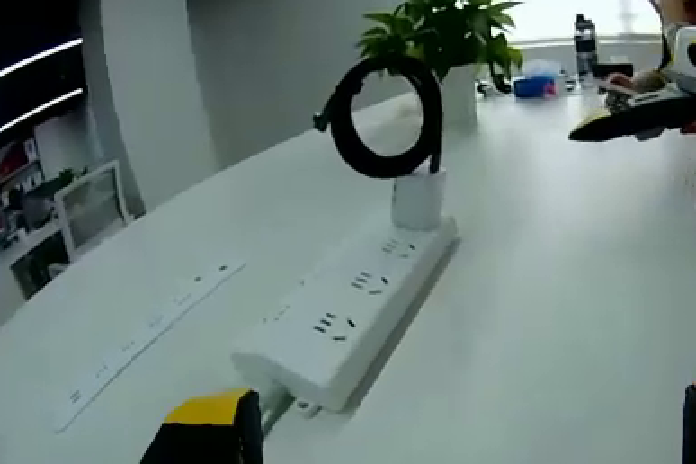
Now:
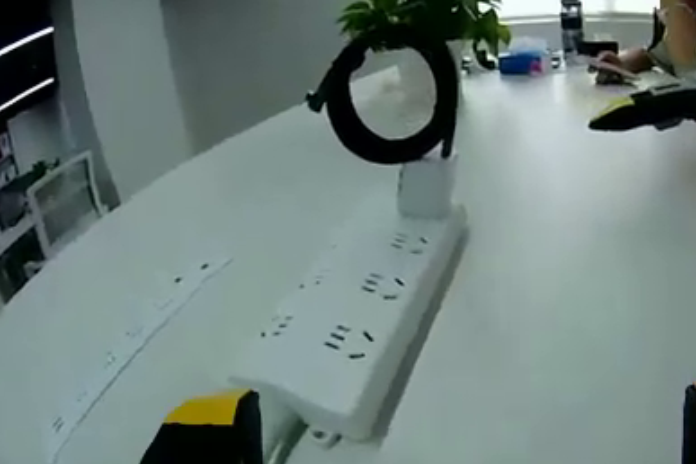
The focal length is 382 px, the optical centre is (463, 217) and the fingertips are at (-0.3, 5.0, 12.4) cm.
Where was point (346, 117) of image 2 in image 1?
[347, 137]
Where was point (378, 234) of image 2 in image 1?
[371, 241]
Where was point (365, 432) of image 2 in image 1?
[342, 402]
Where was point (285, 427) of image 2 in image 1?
[273, 399]
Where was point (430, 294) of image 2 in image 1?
[415, 292]
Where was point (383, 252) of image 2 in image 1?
[374, 256]
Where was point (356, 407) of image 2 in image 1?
[336, 380]
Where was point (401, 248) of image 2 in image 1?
[391, 252]
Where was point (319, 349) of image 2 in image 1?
[309, 332]
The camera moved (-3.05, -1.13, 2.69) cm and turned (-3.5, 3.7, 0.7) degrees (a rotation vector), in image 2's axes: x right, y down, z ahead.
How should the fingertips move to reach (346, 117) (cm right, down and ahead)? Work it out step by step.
Match in image 1: (347, 137)
Lens distortion: small
With the camera's turn undone = (347, 137) rotated by (3.5, -3.7, -0.7) degrees = (316, 112)
Parallax in x = 316 − 346 = -30 px
Pixels from centre = 316 − 463 = -147 px
Depth = (focal length × move right − pixels from centre × move ahead) / parallax = (382 × (-3.05) − (-147) × 2.69) / (-30) = (-1165.1 − (-395.43)) / (-30) = -769.67 / (-30) = 25.7 cm
Right of the camera ≈ -8.4 cm
Down from the camera ≈ -7.1 cm
Offset = (right, down, depth) − fingertips = (-8.4, -7.1, 25.7) − (-0.3, 5.0, 12.4) = (-8.1, -12.1, 13.3) cm
Between the fingers? no
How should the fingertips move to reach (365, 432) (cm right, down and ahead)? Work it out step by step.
Match in image 1: (342, 402)
Lens distortion: significant, but it mostly cancels in the depth
With the camera's turn undone = (342, 402) rotated by (3.5, -3.7, -0.7) degrees = (320, 379)
Parallax in y = 379 − 432 = -53 px
Pixels from centre = 379 − 217 = 162 px
Depth = (focal length × move down − pixels from centre × move ahead) / parallax = (382 × (-1.13) − 162 × 2.69) / (-53) = (-431.66 − 435.78) / (-53) = -867.44 / (-53) = 16.4 cm
Right of the camera ≈ -4.9 cm
Down from the camera ≈ 10.7 cm
Offset = (right, down, depth) − fingertips = (-4.9, 10.7, 16.4) − (-0.3, 5.0, 12.4) = (-4.6, 5.7, 4.0) cm
Between the fingers? no
